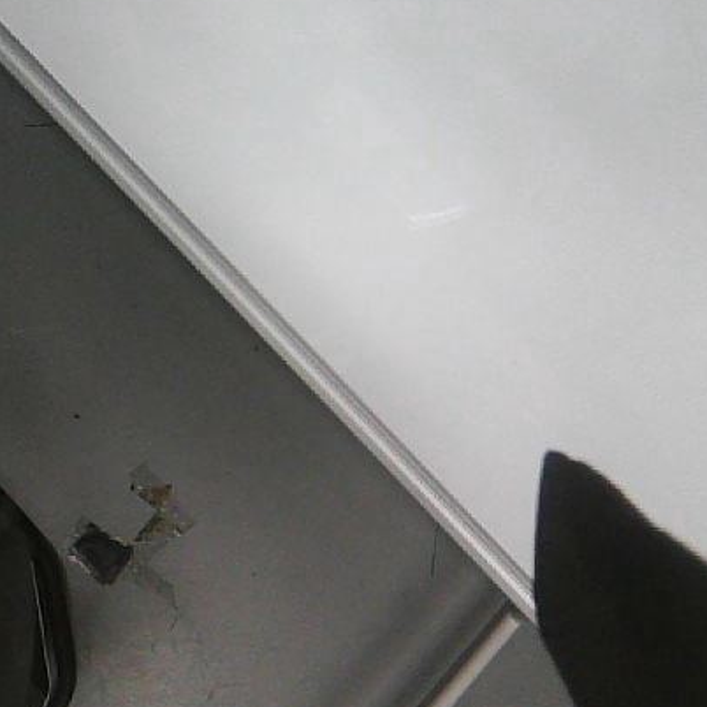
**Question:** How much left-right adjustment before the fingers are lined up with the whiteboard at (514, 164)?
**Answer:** 8.3 centimeters right

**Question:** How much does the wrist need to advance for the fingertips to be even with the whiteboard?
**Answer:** 21.8 centimeters

